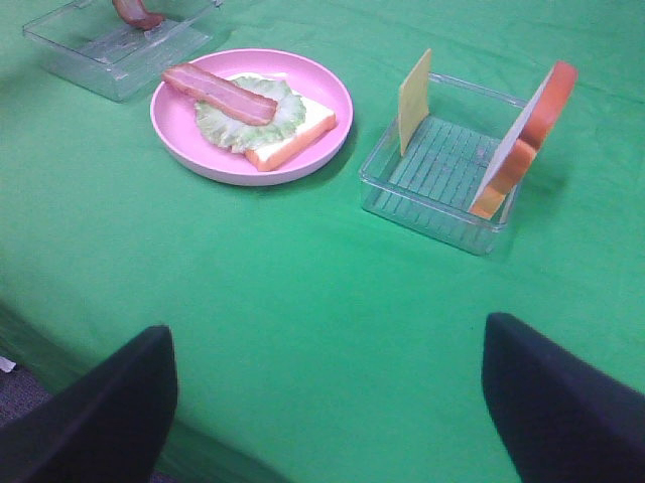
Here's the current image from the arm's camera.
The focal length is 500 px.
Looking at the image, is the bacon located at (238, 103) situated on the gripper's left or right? The answer is left.
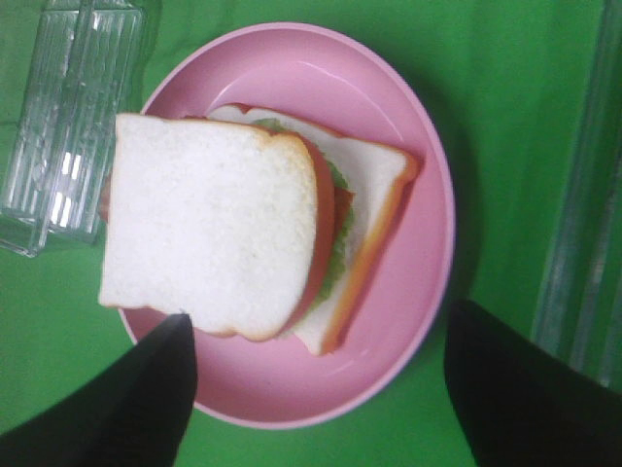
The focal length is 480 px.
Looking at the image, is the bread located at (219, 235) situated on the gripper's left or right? The answer is left.
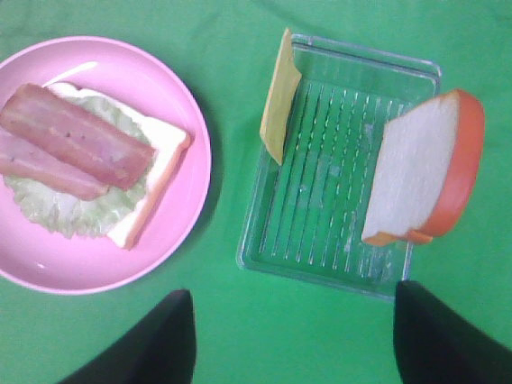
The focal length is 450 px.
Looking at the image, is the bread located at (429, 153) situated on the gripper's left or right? The answer is right.
